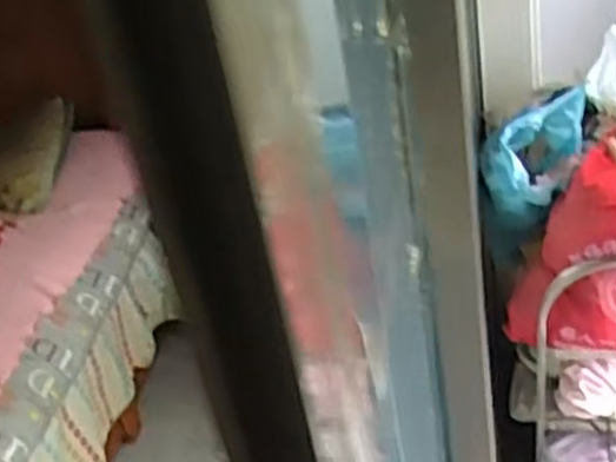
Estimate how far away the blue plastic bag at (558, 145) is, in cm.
138.6
